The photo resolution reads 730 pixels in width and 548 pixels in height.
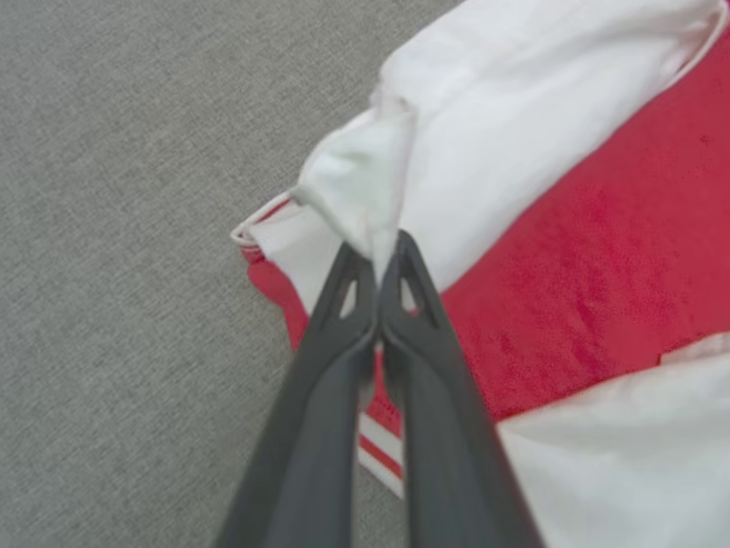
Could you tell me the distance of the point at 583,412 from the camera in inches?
6.41

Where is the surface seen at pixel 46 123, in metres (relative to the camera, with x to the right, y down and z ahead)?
(-0.129, -0.061, 0.210)

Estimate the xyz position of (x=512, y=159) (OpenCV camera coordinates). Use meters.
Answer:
(0.034, -0.026, 0.121)

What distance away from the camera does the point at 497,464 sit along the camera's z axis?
6.4 centimetres

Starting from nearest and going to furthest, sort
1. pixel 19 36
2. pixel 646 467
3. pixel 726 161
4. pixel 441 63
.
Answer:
1. pixel 441 63
2. pixel 646 467
3. pixel 726 161
4. pixel 19 36

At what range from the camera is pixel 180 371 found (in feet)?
0.613

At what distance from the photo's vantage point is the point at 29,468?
0.184 meters

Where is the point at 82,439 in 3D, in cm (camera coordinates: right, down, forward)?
(-9.4, 5.5, 18.5)

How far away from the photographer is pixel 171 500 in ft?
0.591

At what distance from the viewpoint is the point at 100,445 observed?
18.4cm

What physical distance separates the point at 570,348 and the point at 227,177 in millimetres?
134

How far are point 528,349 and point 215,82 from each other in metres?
0.154

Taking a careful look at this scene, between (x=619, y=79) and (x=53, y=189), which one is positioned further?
(x=53, y=189)

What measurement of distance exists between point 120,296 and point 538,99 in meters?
0.153

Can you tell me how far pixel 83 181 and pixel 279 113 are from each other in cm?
8.0

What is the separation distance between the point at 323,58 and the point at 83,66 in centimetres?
10.2

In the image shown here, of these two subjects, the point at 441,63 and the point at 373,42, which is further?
the point at 373,42

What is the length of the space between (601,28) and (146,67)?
0.173m

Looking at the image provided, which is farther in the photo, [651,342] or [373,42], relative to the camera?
[373,42]

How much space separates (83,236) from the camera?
198 millimetres

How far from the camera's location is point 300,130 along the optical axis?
201 millimetres

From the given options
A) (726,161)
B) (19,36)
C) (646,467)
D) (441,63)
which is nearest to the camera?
(441,63)

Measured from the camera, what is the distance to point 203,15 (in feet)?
0.711
